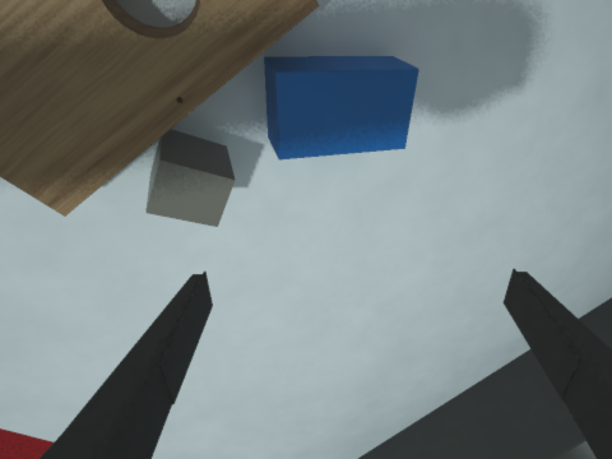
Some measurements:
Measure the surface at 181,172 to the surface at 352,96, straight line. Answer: 130 mm
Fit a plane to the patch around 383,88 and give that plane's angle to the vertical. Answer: 90°
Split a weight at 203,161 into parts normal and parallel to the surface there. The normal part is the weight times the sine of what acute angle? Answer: 0°
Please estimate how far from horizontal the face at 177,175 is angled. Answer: 0°
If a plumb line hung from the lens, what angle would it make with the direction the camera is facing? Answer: 38°
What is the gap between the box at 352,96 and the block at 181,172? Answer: 34 mm
